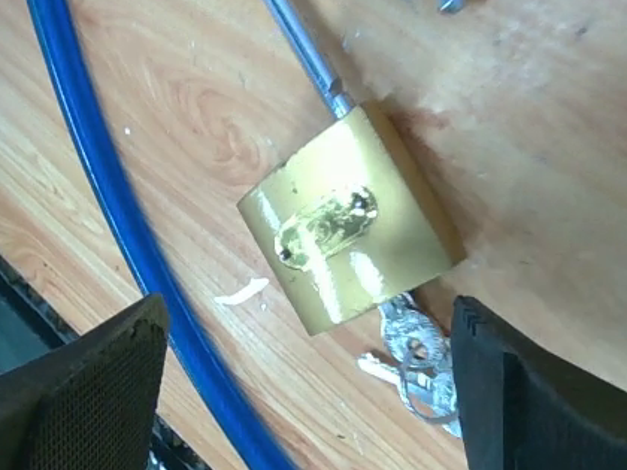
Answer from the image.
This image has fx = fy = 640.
How far is the brass padlock at pixel (351,239) located from the small key at pixel (412,358)? Answer in centimetres. Leave out the unit.
=> 3.8
How far is point (469,425) located from point (84,391)? Answer in centimetres. Leave out the unit.
=> 7.4
How far is point (590,142) located from point (275,143)? Answer in centimetres. Leave out the unit.
=> 9.2
